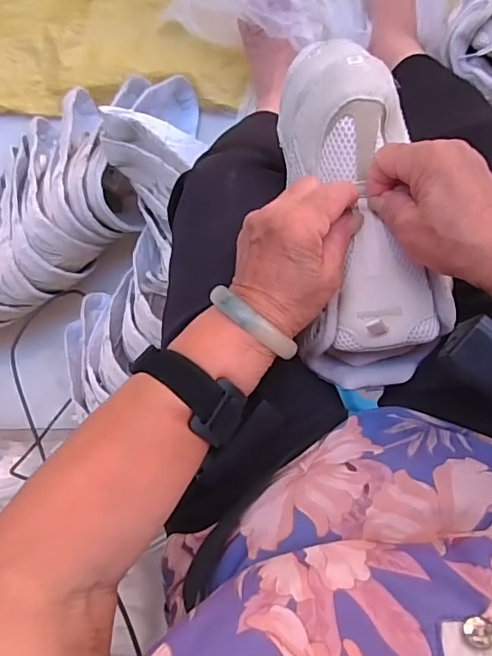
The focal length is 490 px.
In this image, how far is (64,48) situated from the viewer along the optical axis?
76.3cm

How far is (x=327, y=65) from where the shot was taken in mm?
337

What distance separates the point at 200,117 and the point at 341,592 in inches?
27.35

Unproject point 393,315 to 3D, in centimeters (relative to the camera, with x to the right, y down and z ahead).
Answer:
(10.1, -0.8, 32.4)

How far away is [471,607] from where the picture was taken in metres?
0.194

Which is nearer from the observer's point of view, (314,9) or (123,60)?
(314,9)

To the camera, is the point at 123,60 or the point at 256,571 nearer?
the point at 256,571

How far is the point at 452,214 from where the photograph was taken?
0.264 metres

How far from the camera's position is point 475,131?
0.392 m

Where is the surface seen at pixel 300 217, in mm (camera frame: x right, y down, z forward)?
(32, -63, 284)

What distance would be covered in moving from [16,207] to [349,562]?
65.5cm

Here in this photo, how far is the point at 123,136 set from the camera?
59.4 cm

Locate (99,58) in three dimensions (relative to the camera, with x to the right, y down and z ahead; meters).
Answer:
(-0.212, -0.392, 0.754)

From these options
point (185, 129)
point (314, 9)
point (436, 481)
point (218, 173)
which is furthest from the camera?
point (185, 129)

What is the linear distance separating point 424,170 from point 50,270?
22.39 inches

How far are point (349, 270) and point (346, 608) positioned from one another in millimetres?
211

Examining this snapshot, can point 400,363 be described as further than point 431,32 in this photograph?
No

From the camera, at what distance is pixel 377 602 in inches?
7.99

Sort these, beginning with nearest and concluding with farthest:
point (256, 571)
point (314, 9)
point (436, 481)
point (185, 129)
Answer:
point (256, 571), point (436, 481), point (314, 9), point (185, 129)

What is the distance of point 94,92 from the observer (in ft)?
2.468

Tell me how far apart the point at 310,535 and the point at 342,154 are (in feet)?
0.818

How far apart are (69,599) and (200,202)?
0.276 metres

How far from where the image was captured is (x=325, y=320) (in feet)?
1.115
